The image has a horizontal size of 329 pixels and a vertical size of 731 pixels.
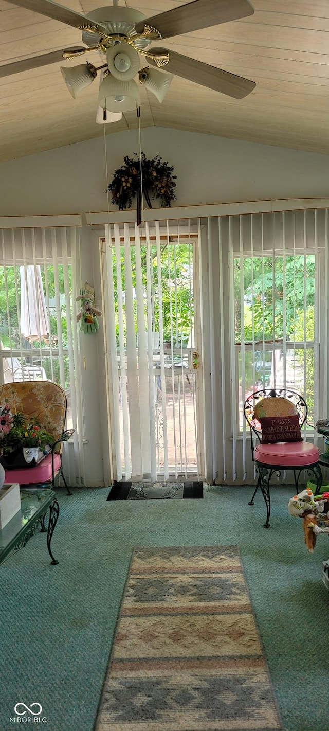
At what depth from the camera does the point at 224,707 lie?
1873 millimetres

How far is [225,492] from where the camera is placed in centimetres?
406

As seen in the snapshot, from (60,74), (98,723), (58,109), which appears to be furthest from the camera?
(58,109)

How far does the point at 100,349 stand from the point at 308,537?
238 cm

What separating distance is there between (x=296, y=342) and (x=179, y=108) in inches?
76.2

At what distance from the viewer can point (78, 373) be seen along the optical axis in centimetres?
416

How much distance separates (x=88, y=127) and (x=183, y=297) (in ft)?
4.78

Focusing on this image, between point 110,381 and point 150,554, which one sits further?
point 110,381

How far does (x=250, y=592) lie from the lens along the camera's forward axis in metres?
2.62

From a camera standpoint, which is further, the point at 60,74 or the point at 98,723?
the point at 60,74

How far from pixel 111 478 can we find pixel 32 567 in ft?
4.60

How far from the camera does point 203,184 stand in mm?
4023

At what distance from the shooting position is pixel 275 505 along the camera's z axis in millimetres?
3736

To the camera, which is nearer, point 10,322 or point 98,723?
point 98,723

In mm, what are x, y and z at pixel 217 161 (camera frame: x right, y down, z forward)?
(417, -1611, 3996)

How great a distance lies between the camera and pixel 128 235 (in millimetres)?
4043

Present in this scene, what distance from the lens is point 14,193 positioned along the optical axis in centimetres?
412

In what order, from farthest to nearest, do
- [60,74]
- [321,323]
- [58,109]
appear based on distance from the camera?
[321,323], [58,109], [60,74]

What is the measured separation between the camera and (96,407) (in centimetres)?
426

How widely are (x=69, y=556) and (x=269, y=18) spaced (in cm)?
293

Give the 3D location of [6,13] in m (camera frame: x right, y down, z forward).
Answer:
(-0.63, -1.41, 2.02)

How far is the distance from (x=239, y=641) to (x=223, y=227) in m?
2.92

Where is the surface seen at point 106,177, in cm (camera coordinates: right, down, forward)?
(-47, -152, 408)
